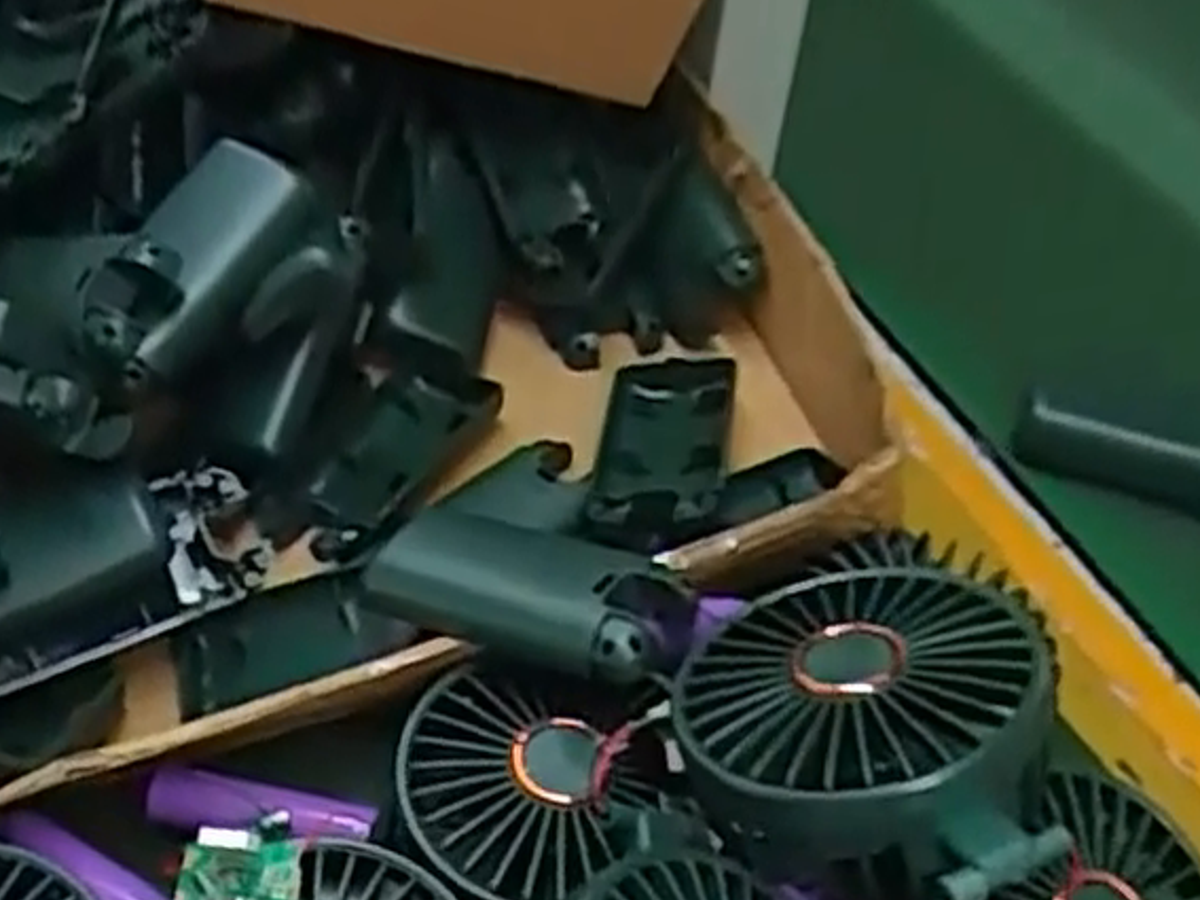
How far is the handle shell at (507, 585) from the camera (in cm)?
40.9
